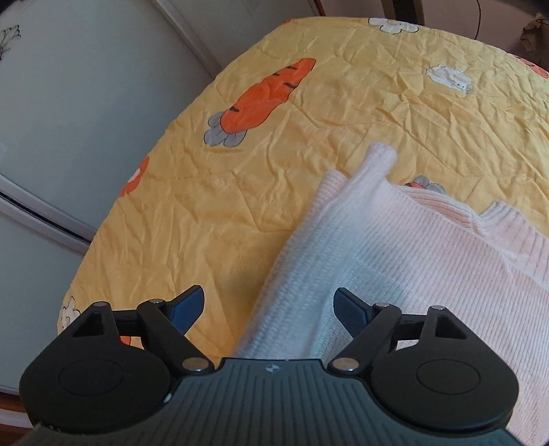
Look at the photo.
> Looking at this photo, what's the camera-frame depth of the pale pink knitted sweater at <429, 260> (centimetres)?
16.0 centimetres, roughly.
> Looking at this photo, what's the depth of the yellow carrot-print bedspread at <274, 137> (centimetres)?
29.4 centimetres, roughly.
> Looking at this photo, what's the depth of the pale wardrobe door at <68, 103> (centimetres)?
44.5 centimetres, roughly.
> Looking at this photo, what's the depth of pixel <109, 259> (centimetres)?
33.6 centimetres, roughly.
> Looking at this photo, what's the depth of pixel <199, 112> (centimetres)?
38.1 centimetres, roughly.
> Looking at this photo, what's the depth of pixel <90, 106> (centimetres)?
50.2 centimetres, roughly.
